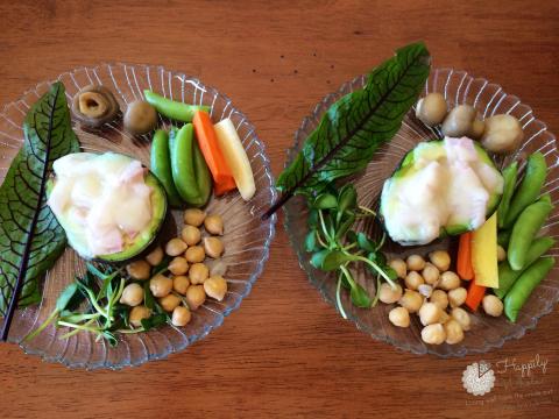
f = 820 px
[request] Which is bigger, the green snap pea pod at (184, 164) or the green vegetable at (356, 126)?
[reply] The green vegetable
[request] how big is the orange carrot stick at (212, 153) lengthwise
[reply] 5.9 cm
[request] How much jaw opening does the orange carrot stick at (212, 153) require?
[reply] 1.2 cm
